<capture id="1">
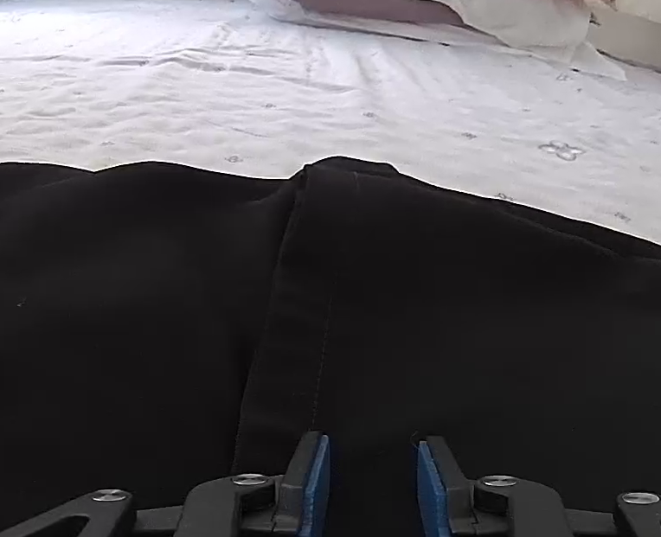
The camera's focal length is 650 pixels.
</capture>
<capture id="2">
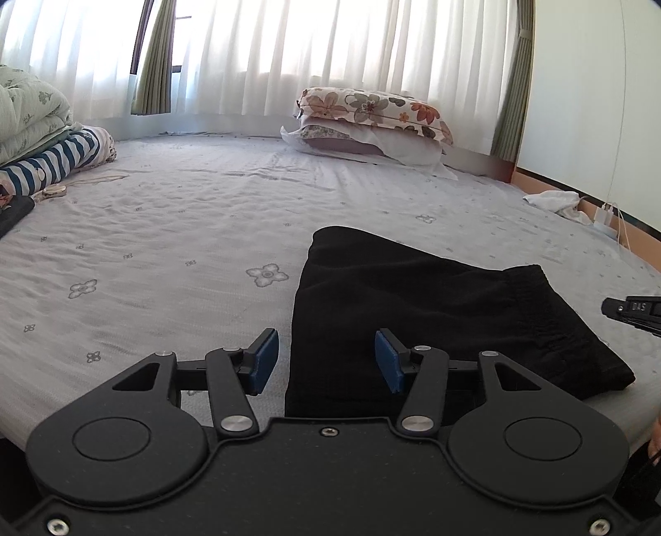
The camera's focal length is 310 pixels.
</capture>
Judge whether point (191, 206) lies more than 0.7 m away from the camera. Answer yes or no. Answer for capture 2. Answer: no
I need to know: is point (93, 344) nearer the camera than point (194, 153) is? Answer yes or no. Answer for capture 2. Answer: yes
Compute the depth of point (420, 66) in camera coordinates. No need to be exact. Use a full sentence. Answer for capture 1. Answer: From the lens, point (420, 66) is about 0.86 m away.
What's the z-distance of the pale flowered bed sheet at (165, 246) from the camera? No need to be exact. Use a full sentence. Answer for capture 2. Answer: Along the camera's viewing axis, the pale flowered bed sheet at (165, 246) is 0.33 m out.
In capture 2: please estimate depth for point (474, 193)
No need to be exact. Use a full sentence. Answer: Point (474, 193) appears at a camera distance of 1.06 m.
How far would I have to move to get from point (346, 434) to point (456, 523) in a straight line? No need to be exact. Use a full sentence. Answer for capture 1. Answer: Point (346, 434) and point (456, 523) sit about 0.07 m from each other.
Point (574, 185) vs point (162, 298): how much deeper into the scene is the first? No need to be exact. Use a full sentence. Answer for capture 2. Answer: The range offset of point (574, 185) beyond point (162, 298) is 0.85 m.
